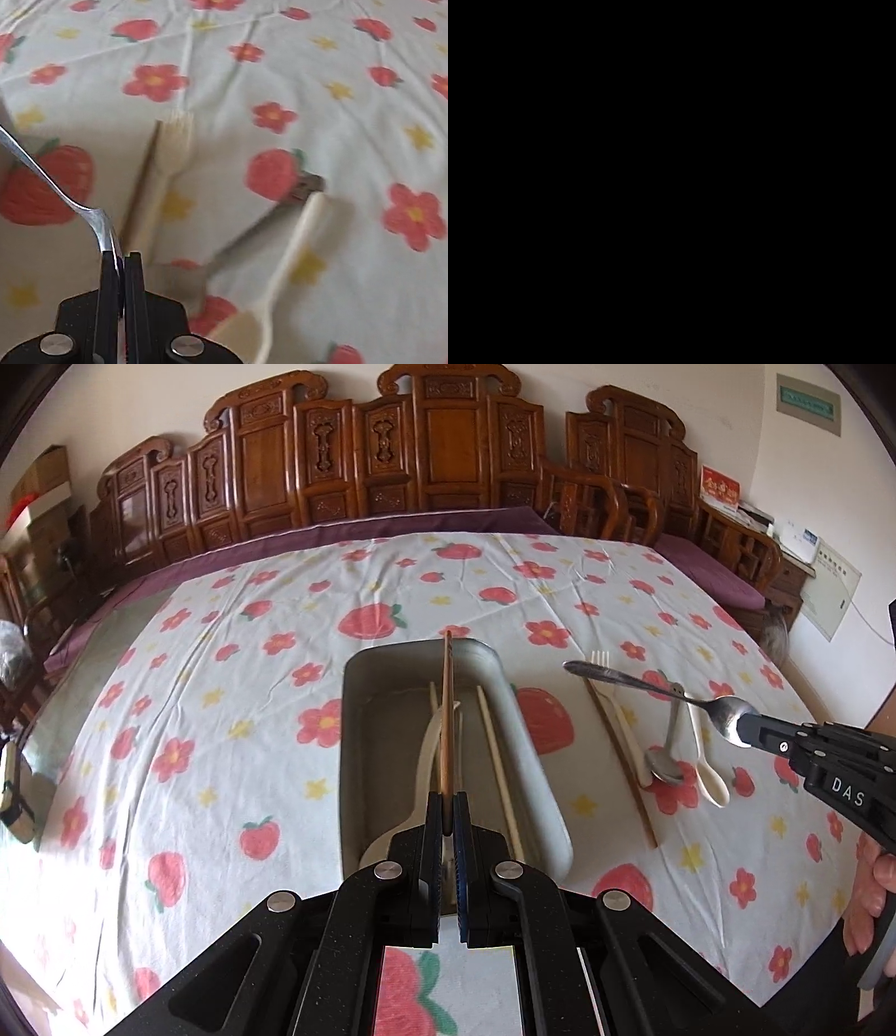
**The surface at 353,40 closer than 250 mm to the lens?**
no

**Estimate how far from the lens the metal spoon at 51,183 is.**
259 mm, roughly.

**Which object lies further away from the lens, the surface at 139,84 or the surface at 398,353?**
The surface at 139,84 sits farther back.

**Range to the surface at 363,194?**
Roughly 282 mm from the viewpoint.

